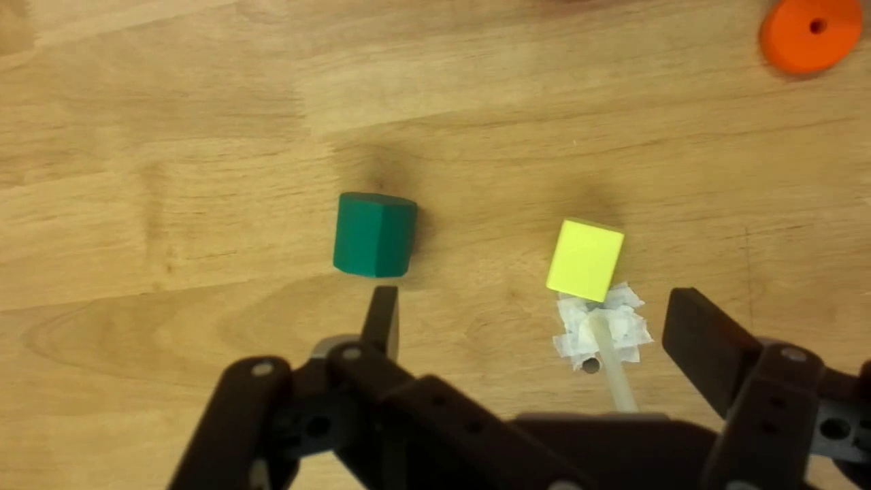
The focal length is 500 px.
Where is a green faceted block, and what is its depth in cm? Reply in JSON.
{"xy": [375, 235], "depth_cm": 23.9}
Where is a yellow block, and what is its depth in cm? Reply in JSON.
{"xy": [586, 260], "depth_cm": 23.2}
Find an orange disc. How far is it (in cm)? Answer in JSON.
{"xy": [811, 35], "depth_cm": 22.0}
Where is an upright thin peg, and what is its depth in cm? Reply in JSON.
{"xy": [614, 371], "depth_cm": 21.6}
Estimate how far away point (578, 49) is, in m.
0.246
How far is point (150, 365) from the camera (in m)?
0.317
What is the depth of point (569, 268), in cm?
23.4
